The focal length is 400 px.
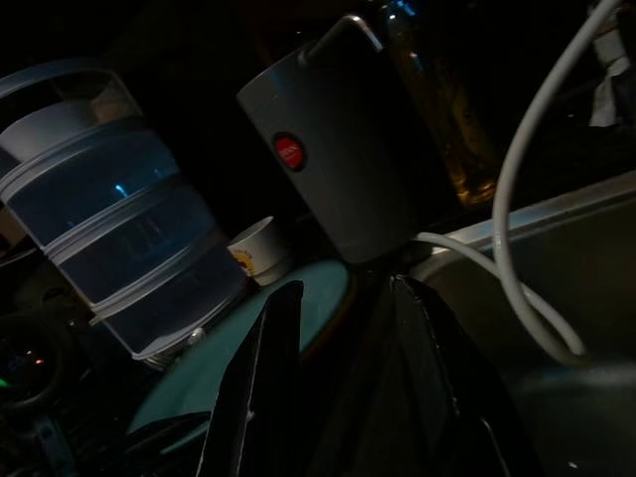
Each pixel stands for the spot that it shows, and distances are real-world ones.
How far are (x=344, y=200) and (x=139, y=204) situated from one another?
1.003 feet

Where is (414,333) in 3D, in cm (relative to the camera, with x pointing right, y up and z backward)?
(2.1, -2.3, -8.5)

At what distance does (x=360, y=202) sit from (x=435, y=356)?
1.250 feet

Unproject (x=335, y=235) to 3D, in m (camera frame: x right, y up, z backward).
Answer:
(0.023, -0.011, -0.486)

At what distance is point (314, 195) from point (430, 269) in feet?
0.52

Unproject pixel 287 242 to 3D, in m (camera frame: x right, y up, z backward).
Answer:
(-0.045, -0.026, -0.628)

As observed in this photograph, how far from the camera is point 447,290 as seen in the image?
447mm

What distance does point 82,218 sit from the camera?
21.53 inches

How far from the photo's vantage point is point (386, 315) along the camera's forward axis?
396 mm

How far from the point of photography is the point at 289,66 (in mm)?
409

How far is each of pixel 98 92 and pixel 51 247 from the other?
0.23 m

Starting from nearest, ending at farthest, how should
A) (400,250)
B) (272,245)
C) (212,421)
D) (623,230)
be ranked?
1. (212,421)
2. (623,230)
3. (400,250)
4. (272,245)

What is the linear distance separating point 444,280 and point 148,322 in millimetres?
441

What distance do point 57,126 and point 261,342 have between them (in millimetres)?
578

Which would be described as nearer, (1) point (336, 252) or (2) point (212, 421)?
(2) point (212, 421)

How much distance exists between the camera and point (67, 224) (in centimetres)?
54.3

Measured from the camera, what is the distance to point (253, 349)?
0.252 feet

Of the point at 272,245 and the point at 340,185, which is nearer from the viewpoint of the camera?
the point at 340,185

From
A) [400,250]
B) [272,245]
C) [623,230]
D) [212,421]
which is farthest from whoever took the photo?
[272,245]

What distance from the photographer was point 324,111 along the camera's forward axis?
0.42 m

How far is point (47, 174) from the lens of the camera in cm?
51.9

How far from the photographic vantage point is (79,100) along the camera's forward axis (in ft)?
1.78
